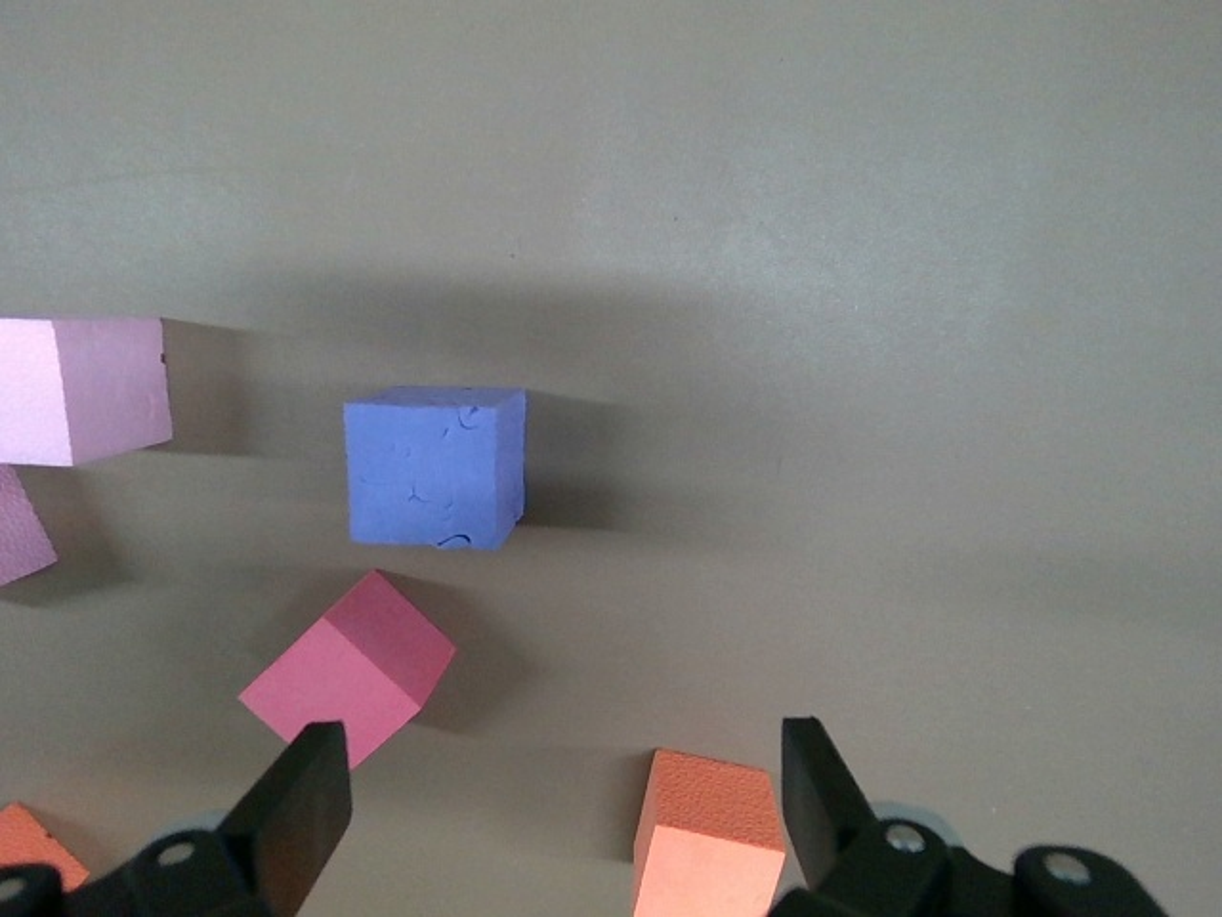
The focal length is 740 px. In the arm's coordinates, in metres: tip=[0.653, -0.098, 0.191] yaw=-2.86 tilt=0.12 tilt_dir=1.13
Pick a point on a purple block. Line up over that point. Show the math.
Purple block: at (27, 553)
Going straight down, the gripper lands at: (622, 501)
Offset right in the image ≈ -0.296 m
Offset up in the image ≈ -0.025 m
Image right, in the arm's axes = (cos(yaw), sin(yaw)) = (cos(-2.86), sin(-2.86)) = (-0.961, -0.278)
Image up, in the arm's axes = (-sin(yaw), cos(yaw)) = (0.278, -0.961)
Move = offset right · image right + offset up · image up = -0.296 · (-0.961, -0.278) + (-0.025) · (0.278, -0.961) = (0.278, 0.106) m
Goal = tip + move = (0.653, -0.098) + (0.278, 0.106) = (0.931, 0.008) m
Distance to move = √(0.278² + 0.106²) = 0.298 m
Already lined up (within 0.02 m)? 0.298 ≥ 0.02, so no
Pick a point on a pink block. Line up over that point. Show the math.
Pink block: at (371, 660)
Going straight down, the gripper lands at: (622, 501)
Offset right in the image ≈ -0.106 m
Offset up in the image ≈ -0.057 m
Image right, in the arm's axes = (cos(yaw), sin(yaw)) = (cos(-2.86), sin(-2.86)) = (-0.961, -0.278)
Image up, in the arm's axes = (-sin(yaw), cos(yaw)) = (0.278, -0.961)
Move = offset right · image right + offset up · image up = -0.106 · (-0.961, -0.278) + (-0.057) · (0.278, -0.961) = (0.086, 0.084) m
Goal = tip + move = (0.653, -0.098) + (0.086, 0.084) = (0.739, -0.014) m
Distance to move = √(0.086² + 0.084²) = 0.120 m
Already lined up (within 0.02 m)? 0.120 ≥ 0.02, so no
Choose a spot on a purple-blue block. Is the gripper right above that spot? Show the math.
Purple-blue block: at (434, 453)
Going straight down, the gripper lands at: (622, 501)
Offset right in the image ≈ -0.070 m
Offset up in the image ≈ 0.035 m
Image right, in the arm's axes = (cos(yaw), sin(yaw)) = (cos(-2.86), sin(-2.86)) = (-0.961, -0.278)
Image up, in the arm's axes = (-sin(yaw), cos(yaw)) = (0.278, -0.961)
Move = offset right · image right + offset up · image up = -0.070 · (-0.961, -0.278) + 0.035 · (0.278, -0.961) = (0.077, -0.014) m
Goal = tip + move = (0.653, -0.098) + (0.077, -0.014) = (0.730, -0.112) m
Distance to move = √(0.077² + (-0.014)²) = 0.078 m
Lined up (within 0.02 m)? 0.078 ≥ 0.02, so no
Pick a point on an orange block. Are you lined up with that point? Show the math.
Orange block: at (711, 845)
Going straight down, the gripper lands at: (622, 501)
Offset right in the image ≈ 0.042 m
Offset up in the image ≈ -0.143 m
Image right, in the arm's axes = (cos(yaw), sin(yaw)) = (cos(-2.86), sin(-2.86)) = (-0.961, -0.278)
Image up, in the arm's axes = (-sin(yaw), cos(yaw)) = (0.278, -0.961)
Move = offset right · image right + offset up · image up = 0.042 · (-0.961, -0.278) + (-0.143) · (0.278, -0.961) = (-0.080, 0.126) m
Goal = tip + move = (0.653, -0.098) + (-0.080, 0.126) = (0.573, 0.028) m
Distance to move = √((-0.080)² + 0.126²) = 0.149 m
Lined up (within 0.02 m)? 0.149 ≥ 0.02, so no
